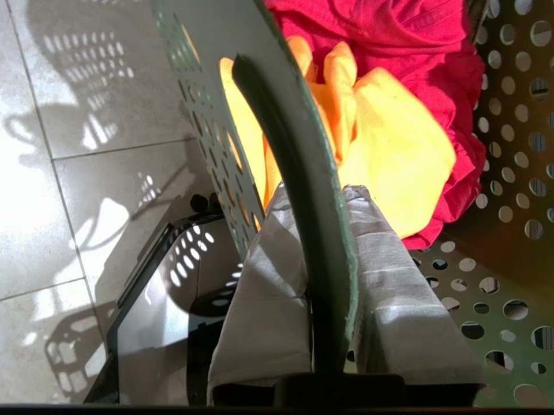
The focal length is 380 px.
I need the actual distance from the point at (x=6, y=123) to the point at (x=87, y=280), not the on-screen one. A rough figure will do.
about 0.29 metres

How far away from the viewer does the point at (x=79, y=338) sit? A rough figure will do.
about 0.68 metres

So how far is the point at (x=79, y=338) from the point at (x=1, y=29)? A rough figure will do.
about 0.53 metres

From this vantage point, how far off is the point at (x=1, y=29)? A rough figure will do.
about 0.58 metres

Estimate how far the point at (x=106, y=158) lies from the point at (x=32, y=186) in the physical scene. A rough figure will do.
about 0.12 metres

